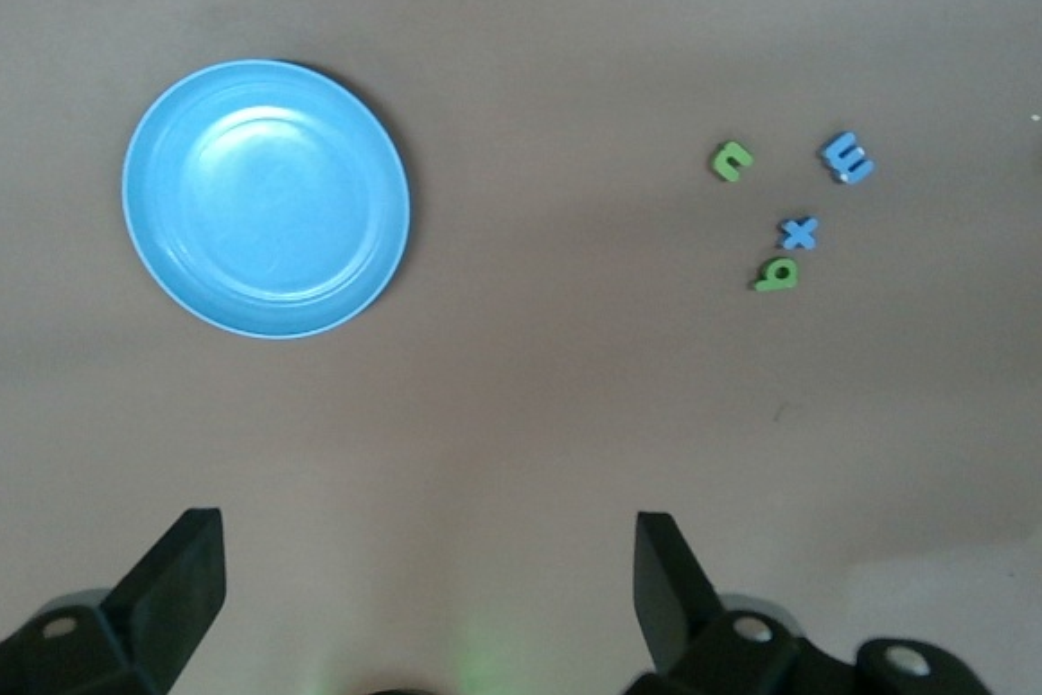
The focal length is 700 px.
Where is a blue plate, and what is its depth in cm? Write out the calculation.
Pixel: (264, 196)
Endpoints: (123, 199), (410, 199)
Size in the image = 410 - 123 = 287 px
True size ≈ 20.0 cm
Distance = focal length * true size / size in the image = 700 * 20.0 / 287 = 48.8 cm
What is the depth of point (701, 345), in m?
0.56
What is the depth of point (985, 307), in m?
0.56
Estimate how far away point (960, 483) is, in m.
0.62
